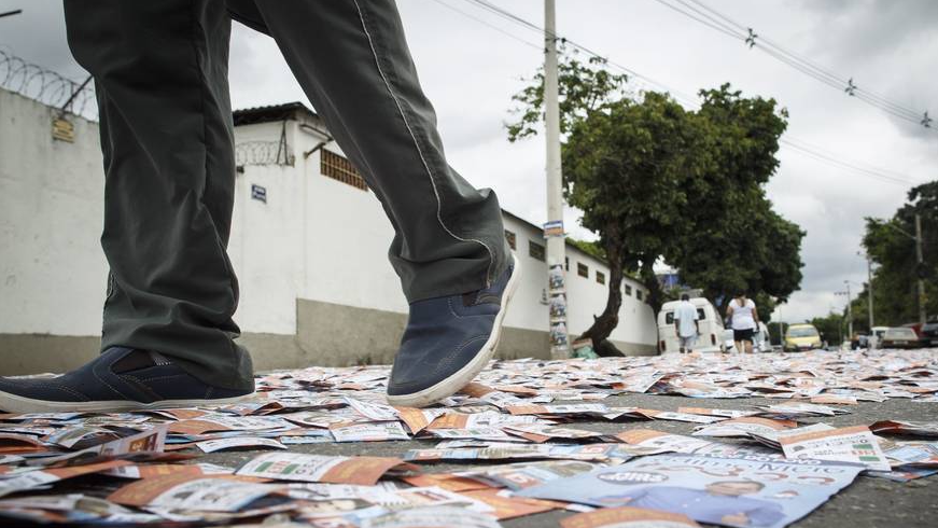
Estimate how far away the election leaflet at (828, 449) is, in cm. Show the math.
Edges: (778, 439), (885, 455)
Real span ≈ 20.2 cm
Span in pixels = √((885 − 778)² + (455 − 439)²) = 108 px
Focal length ≈ 630 px
Depth = focal length × real span ÷ span in pixels = 630 × 20.2 ÷ 108 = 117.8 cm
